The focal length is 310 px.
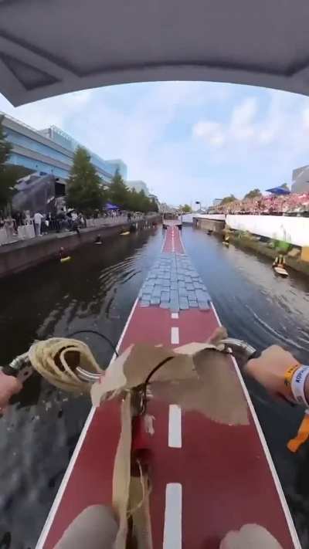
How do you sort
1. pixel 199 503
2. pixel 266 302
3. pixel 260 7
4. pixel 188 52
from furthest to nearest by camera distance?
pixel 266 302 → pixel 188 52 → pixel 260 7 → pixel 199 503

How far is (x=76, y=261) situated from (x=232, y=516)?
60.2 feet

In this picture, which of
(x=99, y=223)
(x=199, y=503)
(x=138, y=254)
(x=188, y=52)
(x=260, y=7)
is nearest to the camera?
(x=199, y=503)

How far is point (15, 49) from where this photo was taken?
3797 millimetres

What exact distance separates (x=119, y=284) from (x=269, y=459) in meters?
11.8

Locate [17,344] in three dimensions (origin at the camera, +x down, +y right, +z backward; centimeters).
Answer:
(187, -364, -816)

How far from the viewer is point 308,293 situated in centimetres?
1331

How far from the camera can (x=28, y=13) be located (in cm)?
332

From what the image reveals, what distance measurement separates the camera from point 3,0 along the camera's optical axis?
3107 mm

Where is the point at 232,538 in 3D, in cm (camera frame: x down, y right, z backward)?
(154, 45, -179)

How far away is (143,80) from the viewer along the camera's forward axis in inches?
187

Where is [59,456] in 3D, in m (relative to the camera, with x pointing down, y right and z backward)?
(2.64, -1.37, -4.45)

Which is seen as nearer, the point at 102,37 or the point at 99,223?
the point at 102,37

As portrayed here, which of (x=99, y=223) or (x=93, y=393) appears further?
(x=99, y=223)

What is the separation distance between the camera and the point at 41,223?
23.2m

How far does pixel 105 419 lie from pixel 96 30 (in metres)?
4.80

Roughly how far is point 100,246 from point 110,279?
12.0 metres

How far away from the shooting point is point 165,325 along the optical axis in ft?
23.9

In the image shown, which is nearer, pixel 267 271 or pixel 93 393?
pixel 93 393

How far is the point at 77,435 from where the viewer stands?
15.8 feet

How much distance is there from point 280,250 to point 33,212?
19.2 m

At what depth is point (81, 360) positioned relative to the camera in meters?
2.20

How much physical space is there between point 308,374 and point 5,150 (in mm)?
17282
